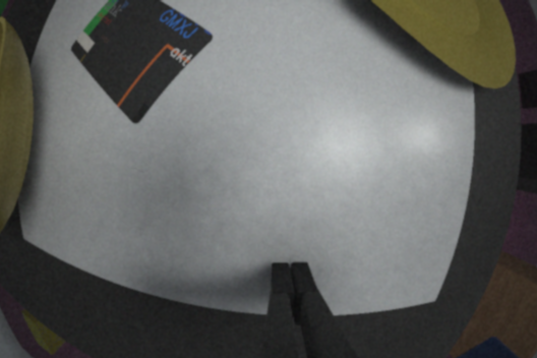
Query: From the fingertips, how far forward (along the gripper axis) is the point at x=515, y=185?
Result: It's 0.005 m.
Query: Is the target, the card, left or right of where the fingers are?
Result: left
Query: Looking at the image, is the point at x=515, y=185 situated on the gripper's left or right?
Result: That's right.
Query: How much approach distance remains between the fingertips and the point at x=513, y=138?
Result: It's 0.005 m.
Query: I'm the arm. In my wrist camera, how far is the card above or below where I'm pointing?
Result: That's 0.110 m up, gripper frame.
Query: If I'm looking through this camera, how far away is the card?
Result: That's 0.078 m.
